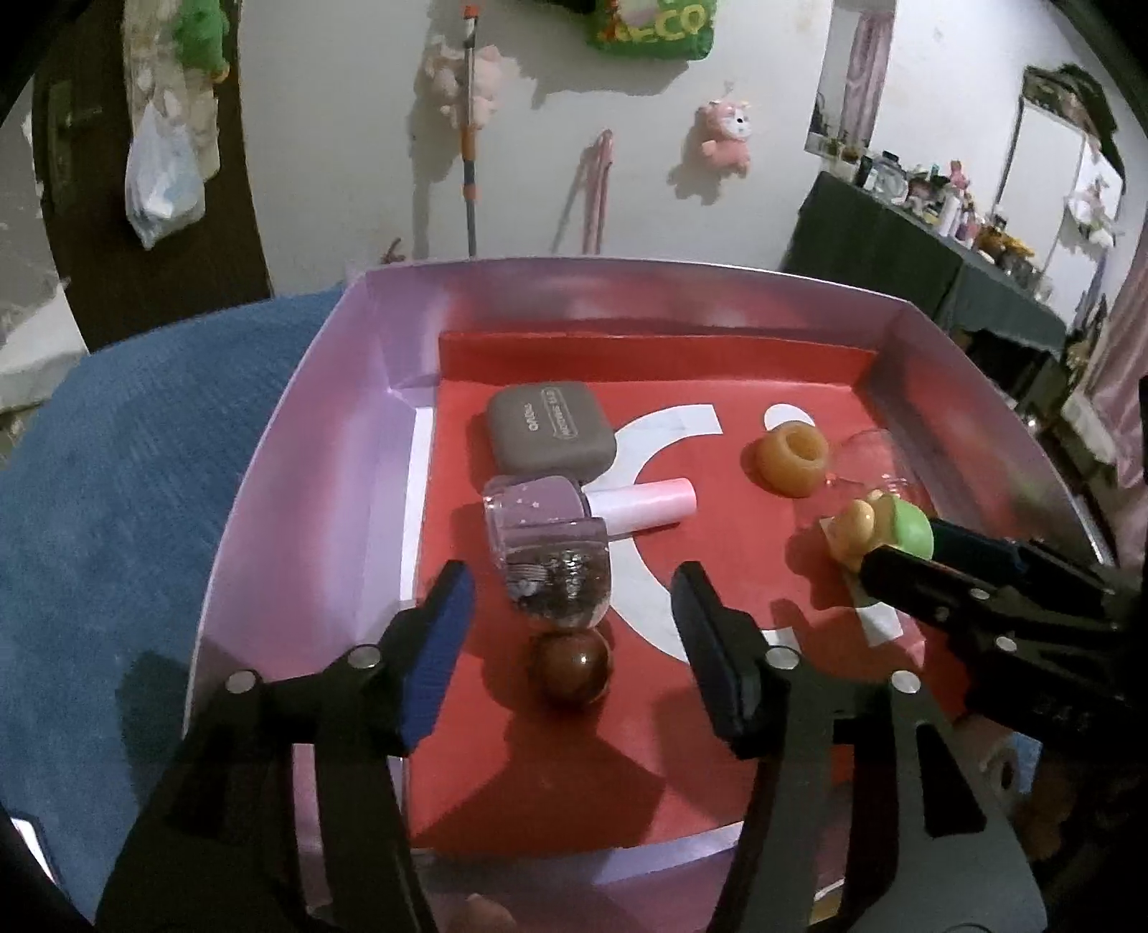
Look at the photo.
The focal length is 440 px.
Given the location of the grey case @ (544, 425), what camera-frame translation (left/right, up/down, forward/back) would bring the blue fabric @ (217, 374) to it? Report lengths in mm. No need to be exact. Count right and up and forward as positive. Return JSON.
Answer: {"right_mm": 220, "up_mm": -42, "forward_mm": -42}
Quick one: the grey case @ (544, 425) wider than 30 millimeters? Return JSON.
Answer: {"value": true}
